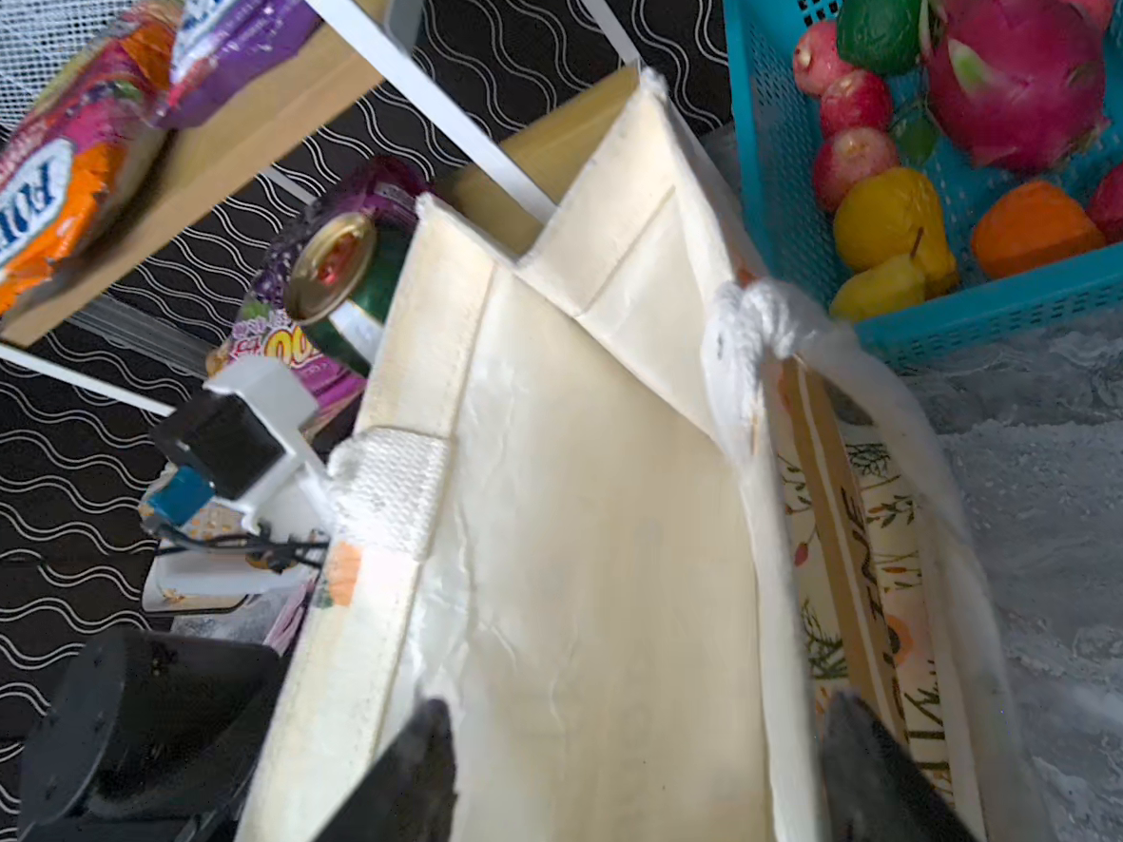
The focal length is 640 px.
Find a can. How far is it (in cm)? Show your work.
Location: (351, 261)
Endpoints: (322, 351), (363, 213)
Apparent size = √((363 − 322)² + (351 − 213)²) = 144 px
True size ≈ 6.4 cm
Depth = focal length × true size ÷ apparent size = 640 × 6.4 ÷ 144 = 28.4 cm
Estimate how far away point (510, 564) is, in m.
0.233
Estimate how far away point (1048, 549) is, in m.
0.335
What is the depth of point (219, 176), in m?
0.249
